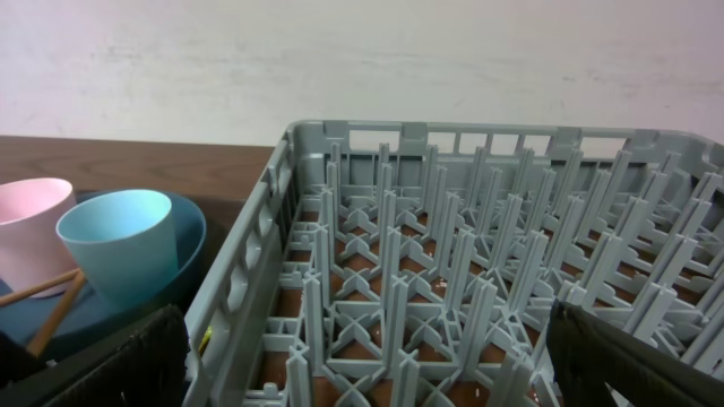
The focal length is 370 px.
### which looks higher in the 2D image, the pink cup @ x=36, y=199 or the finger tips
the pink cup @ x=36, y=199

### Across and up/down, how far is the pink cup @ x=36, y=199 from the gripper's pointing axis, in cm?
27.5 to the left / 5.5 down

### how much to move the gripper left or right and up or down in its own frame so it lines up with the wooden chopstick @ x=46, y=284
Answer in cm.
24.6 to the left / 10.6 down

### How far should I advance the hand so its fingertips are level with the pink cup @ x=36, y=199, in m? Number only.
0.208

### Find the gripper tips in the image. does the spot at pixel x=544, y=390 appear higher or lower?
lower

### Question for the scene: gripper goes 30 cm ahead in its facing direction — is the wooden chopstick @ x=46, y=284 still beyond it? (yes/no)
no

